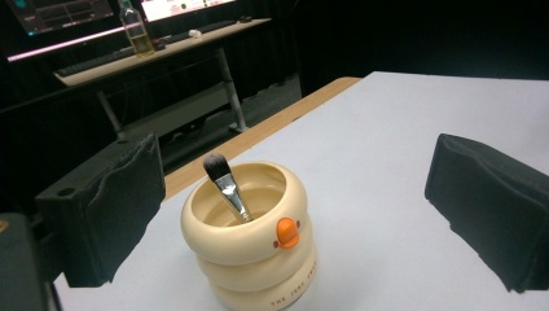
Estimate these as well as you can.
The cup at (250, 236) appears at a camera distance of 0.186 metres.
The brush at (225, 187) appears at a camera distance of 0.243 metres.
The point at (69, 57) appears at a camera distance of 1.346 metres.
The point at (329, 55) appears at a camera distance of 1.372 metres.
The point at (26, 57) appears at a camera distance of 1.250 metres.
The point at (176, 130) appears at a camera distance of 2.117 metres.
